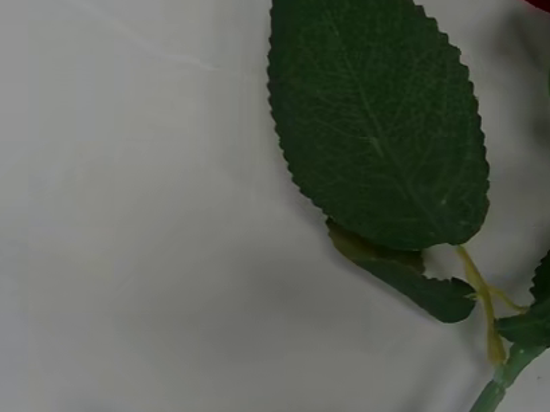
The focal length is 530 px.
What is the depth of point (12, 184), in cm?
14.5
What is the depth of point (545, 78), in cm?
13.4
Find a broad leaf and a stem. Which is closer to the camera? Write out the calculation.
Broad leaf: at (364, 102), depth ≈ 10.8 cm
Stem: at (484, 407), depth ≈ 16.0 cm
Depths: 10.8 < 16.0
Closer to the camera: broad leaf
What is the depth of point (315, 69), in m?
0.110
